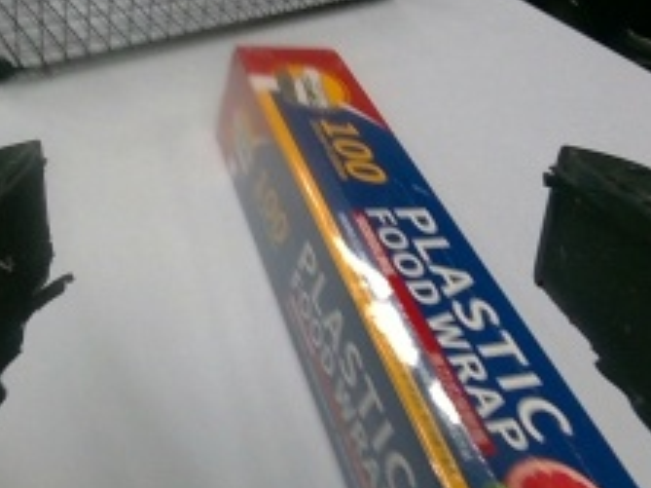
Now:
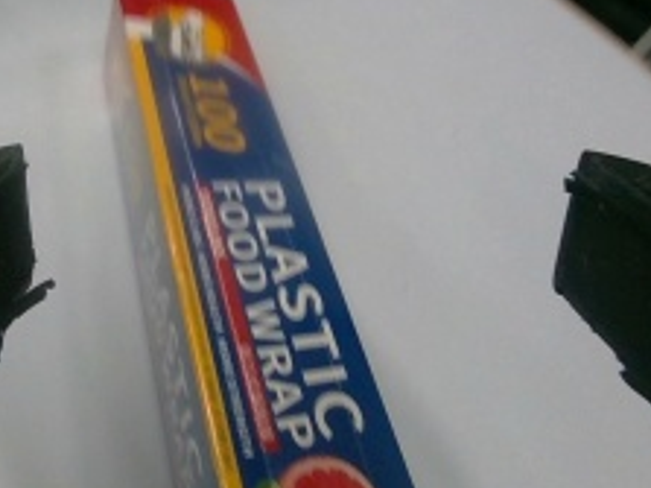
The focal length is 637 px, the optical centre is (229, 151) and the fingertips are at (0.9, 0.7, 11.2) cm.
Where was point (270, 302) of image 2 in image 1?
[447, 314]
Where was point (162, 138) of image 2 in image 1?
[308, 172]
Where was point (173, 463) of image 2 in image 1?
out of view
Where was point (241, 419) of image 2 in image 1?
[450, 423]
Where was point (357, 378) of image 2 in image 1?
[551, 384]
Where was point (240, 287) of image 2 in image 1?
[416, 301]
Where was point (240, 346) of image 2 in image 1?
[431, 354]
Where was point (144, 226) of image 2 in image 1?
[297, 259]
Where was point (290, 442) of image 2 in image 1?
[504, 444]
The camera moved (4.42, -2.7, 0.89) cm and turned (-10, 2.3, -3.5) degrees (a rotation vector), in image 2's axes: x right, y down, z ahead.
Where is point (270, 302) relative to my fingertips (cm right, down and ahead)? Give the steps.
Same point in image 1: (447, 314)
Lens distortion: small
Without the rotation = (447, 314) rotated by (10, -2.3, 3.5) degrees = (406, 210)
Parallax in x = 406 - 270 = 136 px
Pixels from centre = 406 - 229 = 177 px
Depth = (focal length * move right - pixels from centre * move ahead) / parallax = (637 * 4.42 - 177 * 0.89) / 136 = (2815.54 - 157.53) / 136 = 2658.01 / 136 = 19.5 cm
Right of the camera = (x - centre x) * depth / focal length = (270 - 229) * 19.5 / 637 = 1.3 cm
Down from the camera = (y - centre y) * depth / focal length = (302 - 151) * 19.5 / 637 = 4.6 cm
Offset = (right, down, depth) - fingertips = (1.3, 4.6, 19.5) - (0.9, 0.7, 11.2) = (0.4, 3.9, 8.3) cm
Between the fingers? no
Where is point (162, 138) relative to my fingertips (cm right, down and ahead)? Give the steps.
Same point in image 1: (308, 172)
Lens distortion: small
Without the rotation = (308, 172) rotated by (10, -2.3, 3.5) degrees = (285, 64)
Parallax in x = 285 - 162 = 123 px
Pixels from centre = 285 - 229 = 56 px
Depth = (focal length * move right - pixels from centre * move ahead) / parallax = (637 * 4.42 - 56 * 0.89) / 123 = (2815.54 - 49.84) / 123 = 2765.7 / 123 = 22.5 cm
Right of the camera = (x - centre x) * depth / focal length = (162 - 229) * 22.5 / 637 = -2.4 cm
Down from the camera = (y - centre y) * depth / focal length = (138 - 151) * 22.5 / 637 = -0.5 cm
Offset = (right, down, depth) - fingertips = (-2.4, -0.5, 22.5) - (0.9, 0.7, 11.2) = (-3.3, -1.2, 11.3) cm
Between the fingers? no
